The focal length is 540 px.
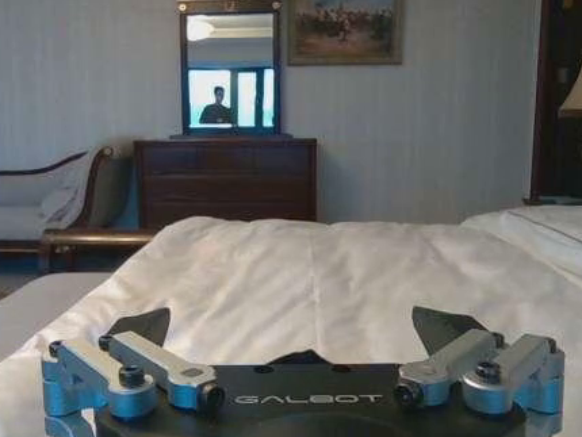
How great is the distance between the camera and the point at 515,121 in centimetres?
379.1

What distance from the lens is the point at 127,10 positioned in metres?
3.608

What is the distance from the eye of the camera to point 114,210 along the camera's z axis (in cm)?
351.0

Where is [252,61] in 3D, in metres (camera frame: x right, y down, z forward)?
(-0.272, -1.094, 3.663)

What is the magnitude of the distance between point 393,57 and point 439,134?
0.631 m

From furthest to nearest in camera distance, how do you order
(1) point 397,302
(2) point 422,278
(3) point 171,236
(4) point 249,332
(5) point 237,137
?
(5) point 237,137
(3) point 171,236
(2) point 422,278
(1) point 397,302
(4) point 249,332

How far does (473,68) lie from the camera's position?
372.6cm

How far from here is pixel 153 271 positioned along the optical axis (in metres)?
1.237

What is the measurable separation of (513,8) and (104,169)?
9.599ft

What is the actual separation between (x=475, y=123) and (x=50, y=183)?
3.026 meters

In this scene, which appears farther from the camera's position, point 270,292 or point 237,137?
point 237,137

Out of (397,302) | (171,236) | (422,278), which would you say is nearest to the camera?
(397,302)

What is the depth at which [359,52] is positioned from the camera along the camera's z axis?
3.690 metres

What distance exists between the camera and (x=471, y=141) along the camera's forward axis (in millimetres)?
3812

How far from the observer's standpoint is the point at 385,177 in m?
3.848

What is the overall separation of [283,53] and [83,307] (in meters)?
3.048

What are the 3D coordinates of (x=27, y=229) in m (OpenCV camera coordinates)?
(-1.581, 0.065, 3.122)

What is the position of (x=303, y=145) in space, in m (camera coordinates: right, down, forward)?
(0.075, -0.456, 3.314)

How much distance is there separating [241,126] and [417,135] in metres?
1.243

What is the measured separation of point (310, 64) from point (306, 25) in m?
0.268

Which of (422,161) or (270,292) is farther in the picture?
(422,161)

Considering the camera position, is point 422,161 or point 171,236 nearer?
point 171,236

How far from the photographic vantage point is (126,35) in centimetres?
364.0
